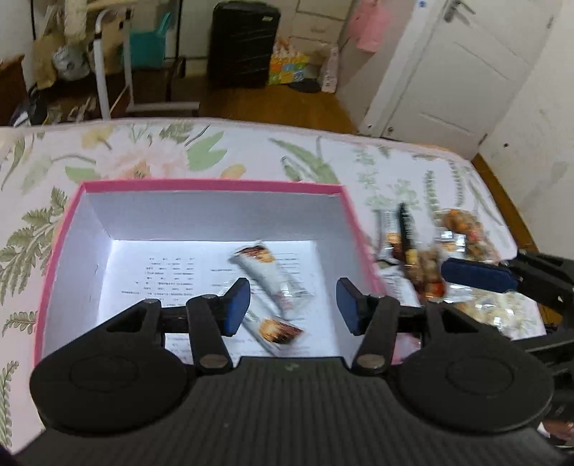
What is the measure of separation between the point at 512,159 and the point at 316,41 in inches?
59.76

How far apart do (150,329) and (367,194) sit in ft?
1.359

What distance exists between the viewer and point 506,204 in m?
1.341

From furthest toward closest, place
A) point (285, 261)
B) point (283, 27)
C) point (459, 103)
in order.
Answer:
point (283, 27)
point (459, 103)
point (285, 261)

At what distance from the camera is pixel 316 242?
35.1 cm

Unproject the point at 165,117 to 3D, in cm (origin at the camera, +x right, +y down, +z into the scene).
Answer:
(-59.5, -49.6, 111.7)

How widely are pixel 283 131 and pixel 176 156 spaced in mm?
217

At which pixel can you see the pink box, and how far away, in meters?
[212,185], 0.253 meters

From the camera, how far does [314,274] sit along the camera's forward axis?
0.328 metres

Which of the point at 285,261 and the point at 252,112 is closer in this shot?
the point at 285,261

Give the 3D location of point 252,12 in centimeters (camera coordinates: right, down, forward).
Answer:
(-19.1, -106.5, 105.4)

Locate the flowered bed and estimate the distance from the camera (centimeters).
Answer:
[161,151], 40.7 centimeters

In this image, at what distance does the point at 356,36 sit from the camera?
1.225m

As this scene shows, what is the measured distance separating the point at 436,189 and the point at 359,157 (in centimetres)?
18.1

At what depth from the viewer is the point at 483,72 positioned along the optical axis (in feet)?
3.452

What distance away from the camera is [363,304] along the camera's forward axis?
105mm

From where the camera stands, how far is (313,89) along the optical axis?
1617mm

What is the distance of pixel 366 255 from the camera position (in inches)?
9.28

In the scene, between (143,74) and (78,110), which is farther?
(143,74)
